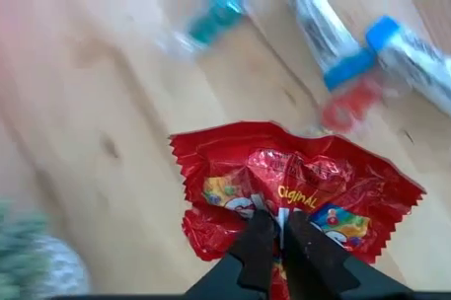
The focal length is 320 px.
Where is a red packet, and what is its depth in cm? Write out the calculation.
Position in the image: (255, 168)
Endpoints: (185, 190), (422, 193)
Size in pixels = √((422 - 185)² + (193 - 190)²) = 237 px
True size ≈ 8.6 cm
Distance = focal length × true size / size in pixels = 320 × 8.6 / 237 = 11.6 cm
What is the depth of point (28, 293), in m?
0.169
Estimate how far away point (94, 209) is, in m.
0.254
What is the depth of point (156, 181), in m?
0.243
